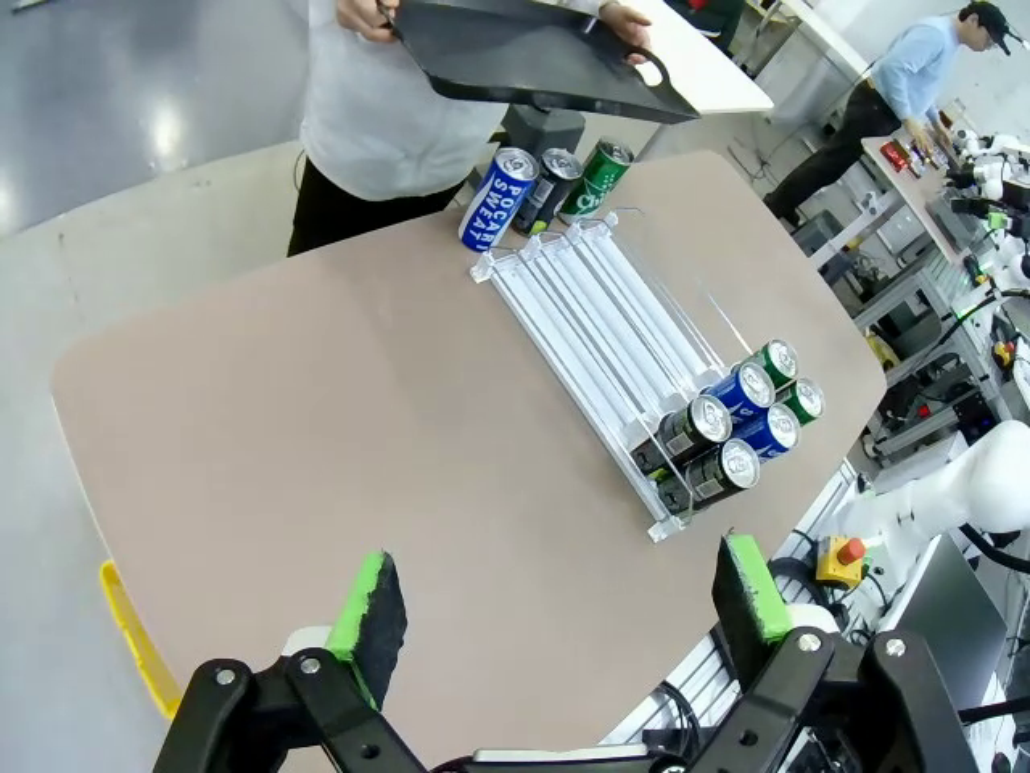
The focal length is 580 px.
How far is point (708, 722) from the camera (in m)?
0.723
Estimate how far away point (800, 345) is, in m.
0.903
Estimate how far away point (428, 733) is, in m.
0.460
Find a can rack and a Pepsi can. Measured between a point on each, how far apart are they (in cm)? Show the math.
Can rack: pixel (628, 353), depth ~ 72.2 cm
Pepsi can: pixel (745, 390), depth ~ 57.6 cm
Gap across the image ~ 11.3 cm
Depth gap = 72.2 - 57.6 = 14.6 cm
Straight-line distance = sqrt(gap across the image**2 + depth gap**2) = sqrt(11.3**2 + 14.6**2) = 18.5 cm
